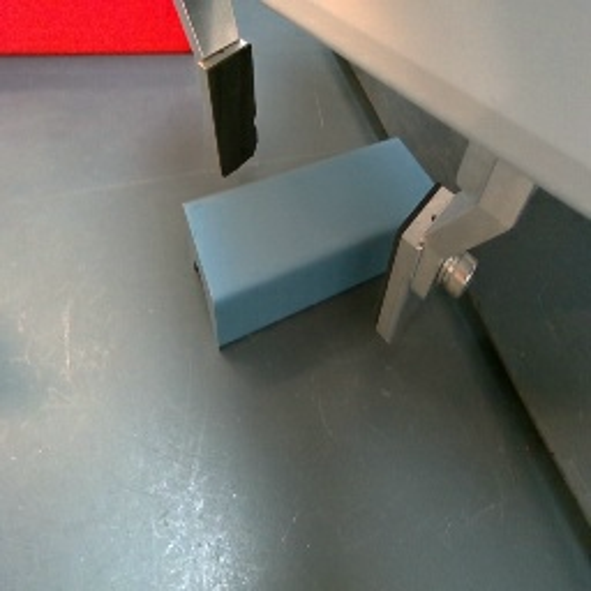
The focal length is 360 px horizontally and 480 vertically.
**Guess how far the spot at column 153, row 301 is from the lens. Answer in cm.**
14.2 centimeters.

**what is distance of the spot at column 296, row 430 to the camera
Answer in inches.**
4.8 inches.

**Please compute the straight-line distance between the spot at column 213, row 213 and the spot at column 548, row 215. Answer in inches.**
4.8 inches.

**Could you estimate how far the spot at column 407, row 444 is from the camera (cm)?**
12.2 centimeters.

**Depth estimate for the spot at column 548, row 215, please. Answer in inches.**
5.1 inches.

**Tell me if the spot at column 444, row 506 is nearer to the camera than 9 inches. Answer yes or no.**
Yes.

